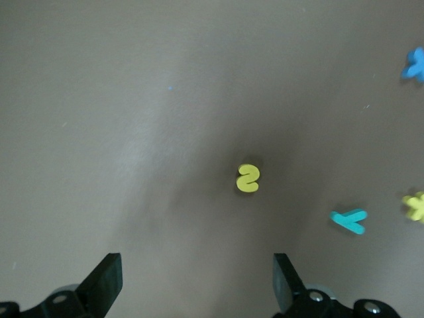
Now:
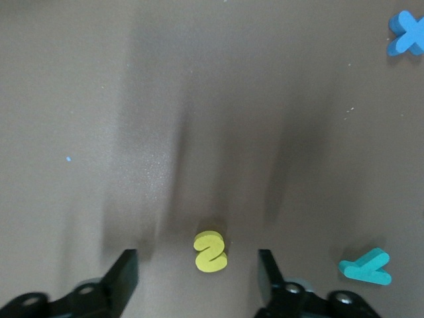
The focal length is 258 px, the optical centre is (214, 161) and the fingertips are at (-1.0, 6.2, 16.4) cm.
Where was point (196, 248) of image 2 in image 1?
[240, 172]
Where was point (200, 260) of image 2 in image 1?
[240, 181]
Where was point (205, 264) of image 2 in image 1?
[243, 185]
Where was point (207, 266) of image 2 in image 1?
[244, 187]
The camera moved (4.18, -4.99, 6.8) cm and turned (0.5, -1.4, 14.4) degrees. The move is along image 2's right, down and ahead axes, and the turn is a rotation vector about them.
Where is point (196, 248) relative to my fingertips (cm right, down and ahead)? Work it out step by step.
In image 1: (240, 172)
Lens distortion: small
Without the rotation = (240, 172) rotated by (-0.5, 1.4, -14.4) degrees = (249, 167)
Parallax in y = 167 − 248 = -81 px
Pixels from centre = 167 − 161 = 6 px
Depth = (focal length × move down − pixels from centre × move ahead) ÷ parallax = (258 × (-4.99) − 6 × 6.8) ÷ (-81) = (-1287.42 − 40.8) ÷ (-81) = -1328.22 ÷ (-81) = 16.4 cm
Right of the camera = (x − centre x) × depth ÷ focal length = (196 − 214) × 16.4 ÷ 258 = -1.1 cm
Down from the camera = (y − centre y) × depth ÷ focal length = (248 − 161) × 16.4 ÷ 258 = 5.5 cm
Offset = (right, down, depth) − fingertips = (-1.1, 5.5, 16.4) − (-1.0, 6.2, 16.4) = (-0.1, -0.7, 0.0) cm
Would closing now pinch that exact spot? yes
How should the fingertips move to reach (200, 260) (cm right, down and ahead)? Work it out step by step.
In image 1: (240, 181)
Lens distortion: small
Without the rotation = (240, 181) rotated by (-0.5, 1.4, -14.4) degrees = (251, 175)
Parallax in y = 175 − 260 = -85 px
Pixels from centre = 175 − 161 = 14 px
Depth = (focal length × move down − pixels from centre × move ahead) ÷ parallax = (258 × (-4.99) − 14 × 6.8) ÷ (-85) = (-1287.42 − 95.2) ÷ (-85) = -1382.62 ÷ (-85) = 16.3 cm
Right of the camera = (x − centre x) × depth ÷ focal length = (200 − 214) × 16.3 ÷ 258 = -0.9 cm
Down from the camera = (y − centre y) × depth ÷ focal length = (260 − 161) × 16.3 ÷ 258 = 6.3 cm
Offset = (right, down, depth) − fingertips = (-0.9, 6.3, 16.3) − (-1.0, 6.2, 16.4) = (0.1, 0.1, -0.1) cm
Would closing now pinch that exact spot? yes
